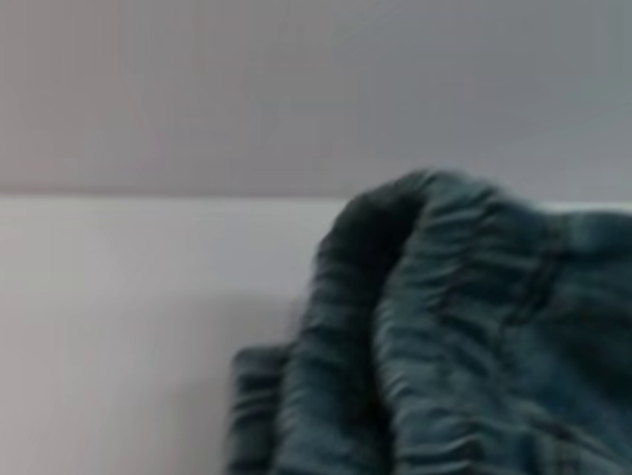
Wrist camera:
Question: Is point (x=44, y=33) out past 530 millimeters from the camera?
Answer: No.

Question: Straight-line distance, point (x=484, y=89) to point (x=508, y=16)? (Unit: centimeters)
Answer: 3.2 centimeters.

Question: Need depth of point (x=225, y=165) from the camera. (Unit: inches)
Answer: 12.8 inches.

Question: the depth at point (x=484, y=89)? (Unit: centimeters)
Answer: 31.7 centimeters.

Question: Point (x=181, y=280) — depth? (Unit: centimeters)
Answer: 29.3 centimeters.

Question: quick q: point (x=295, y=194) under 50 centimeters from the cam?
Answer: Yes.

